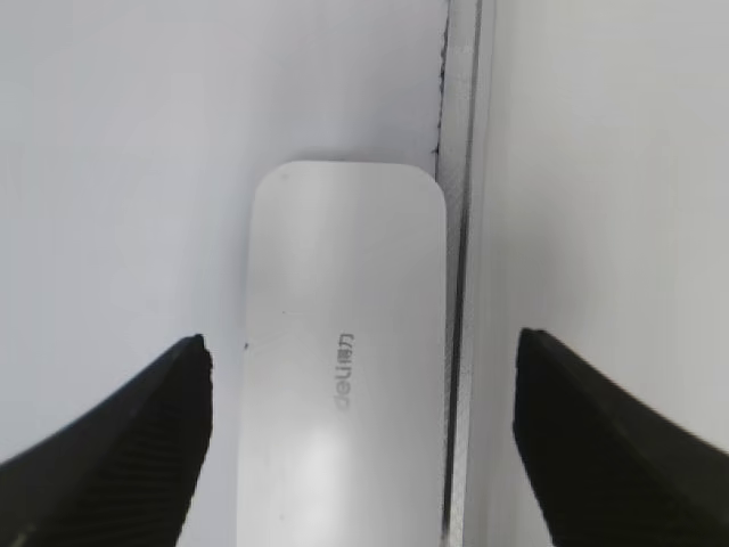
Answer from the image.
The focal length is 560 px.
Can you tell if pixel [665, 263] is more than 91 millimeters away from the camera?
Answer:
yes
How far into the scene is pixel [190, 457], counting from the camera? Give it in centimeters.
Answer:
~10.6 centimeters
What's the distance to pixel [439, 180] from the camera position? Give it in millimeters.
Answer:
~213 millimeters
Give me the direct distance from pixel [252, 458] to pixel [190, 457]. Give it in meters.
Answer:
~0.086 meters
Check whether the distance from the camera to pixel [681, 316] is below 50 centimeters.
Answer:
yes
